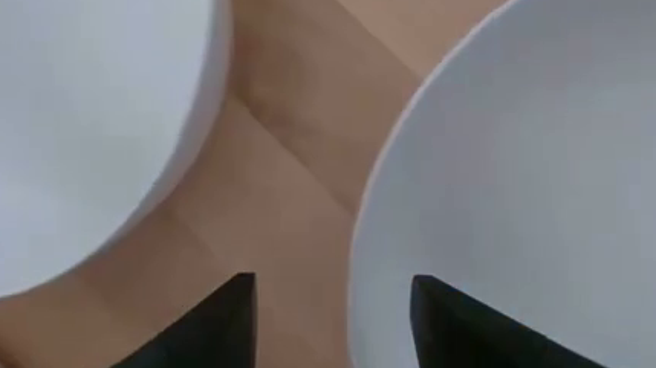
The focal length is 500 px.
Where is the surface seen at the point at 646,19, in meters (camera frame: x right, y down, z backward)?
(0.091, -0.047, -0.151)

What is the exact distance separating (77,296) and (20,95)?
0.080m

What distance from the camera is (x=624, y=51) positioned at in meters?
0.155

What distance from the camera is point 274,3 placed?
0.172 meters

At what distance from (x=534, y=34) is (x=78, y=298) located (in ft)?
0.596

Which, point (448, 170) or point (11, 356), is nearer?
point (448, 170)

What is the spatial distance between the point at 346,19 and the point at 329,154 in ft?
0.149

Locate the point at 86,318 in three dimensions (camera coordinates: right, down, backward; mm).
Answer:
(-94, 52, -184)

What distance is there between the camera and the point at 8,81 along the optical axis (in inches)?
7.18

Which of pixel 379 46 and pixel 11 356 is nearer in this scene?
pixel 379 46

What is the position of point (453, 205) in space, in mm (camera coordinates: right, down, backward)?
(39, 7, -159)

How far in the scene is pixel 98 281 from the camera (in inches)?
7.23

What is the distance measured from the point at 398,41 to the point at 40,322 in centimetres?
17.2

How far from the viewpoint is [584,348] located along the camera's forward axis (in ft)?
0.532

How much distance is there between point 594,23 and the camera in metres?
0.149

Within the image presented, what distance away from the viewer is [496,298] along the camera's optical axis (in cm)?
16.5

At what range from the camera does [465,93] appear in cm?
14.7

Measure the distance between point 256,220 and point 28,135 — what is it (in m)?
0.094

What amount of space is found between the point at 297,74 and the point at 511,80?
2.68 inches

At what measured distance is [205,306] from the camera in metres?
0.085

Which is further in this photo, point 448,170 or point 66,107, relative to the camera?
point 66,107
